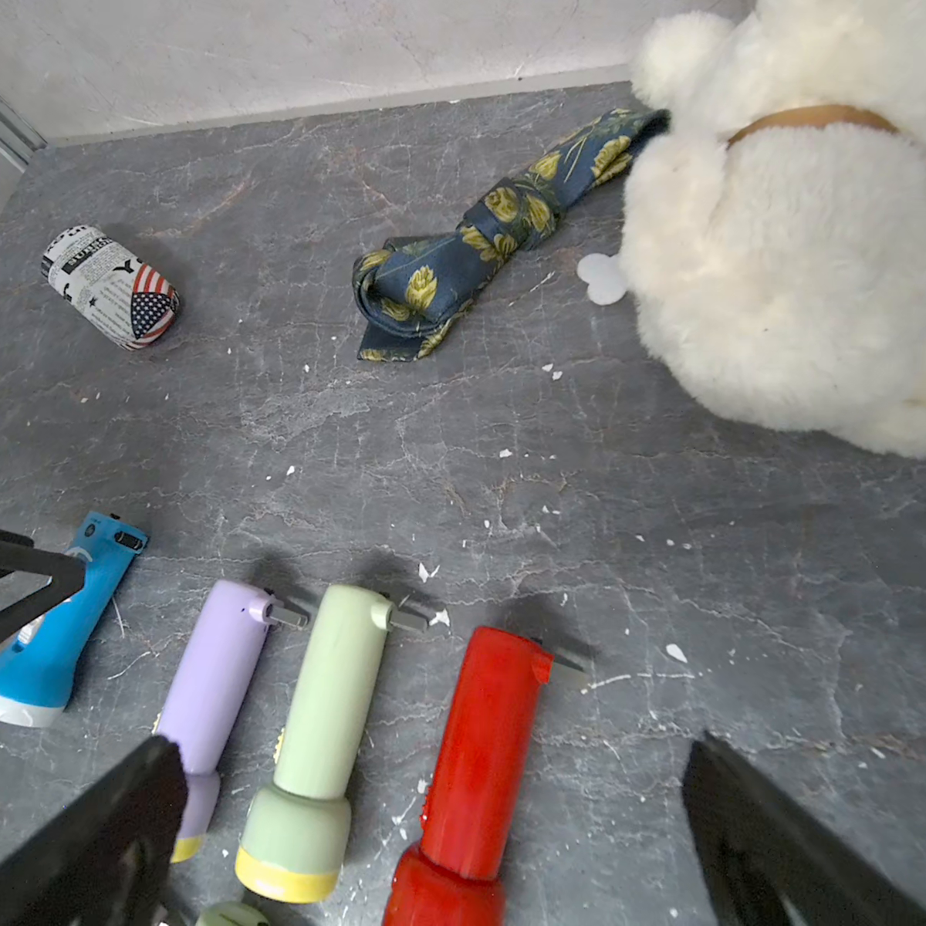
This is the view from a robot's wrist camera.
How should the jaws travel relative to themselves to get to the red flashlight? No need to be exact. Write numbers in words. Right by zero centimetres, down by thirteen centimetres and forward by five centimetres
